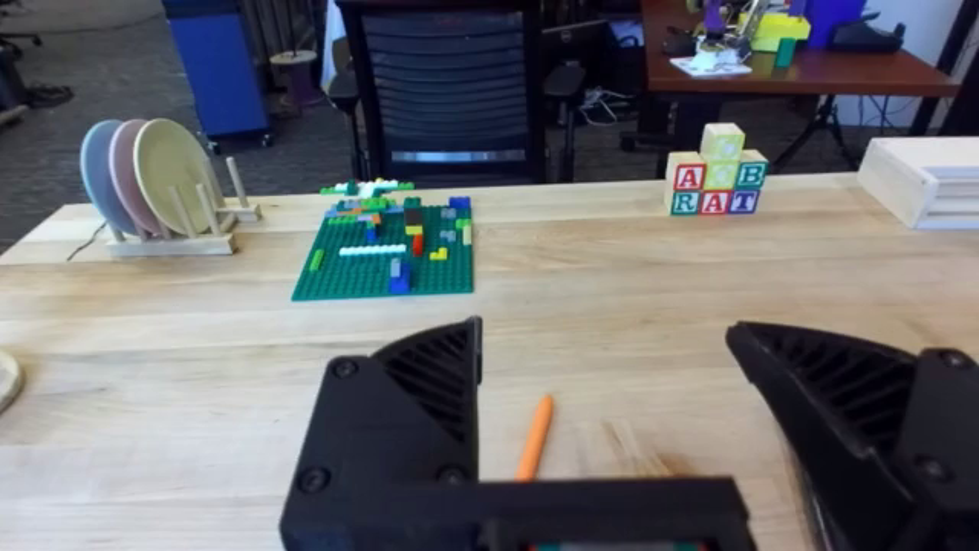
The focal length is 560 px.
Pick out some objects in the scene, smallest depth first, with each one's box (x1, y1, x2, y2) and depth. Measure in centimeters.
- orange marker: [516, 395, 554, 481], 33.9 cm
- brown wooden desk: [0, 174, 979, 551], 39.3 cm
- round plate: [80, 119, 136, 234], 50.3 cm
- round plate: [109, 119, 161, 234], 50.3 cm
- green lego baseplate: [292, 205, 474, 302], 52.3 cm
- round plate: [133, 119, 216, 233], 53.0 cm
- white wooden box: [858, 138, 979, 230], 53.4 cm
- wooden alphabet block: [701, 122, 745, 164], 54.8 cm
- wooden alphabet block: [664, 152, 707, 211], 56.5 cm
- wooden alphabet block: [736, 150, 768, 190], 56.6 cm
- wooden alphabet block: [704, 162, 739, 190], 56.7 cm
- wooden alphabet block: [728, 190, 760, 214], 58.2 cm
- wooden alphabet block: [699, 190, 733, 214], 58.4 cm
- wooden alphabet block: [670, 191, 702, 216], 58.5 cm
- black office chair: [327, 0, 584, 187], 136.0 cm
- brown wooden desk: [636, 0, 959, 171], 140.5 cm
- yellow box: [739, 12, 811, 52], 141.9 cm

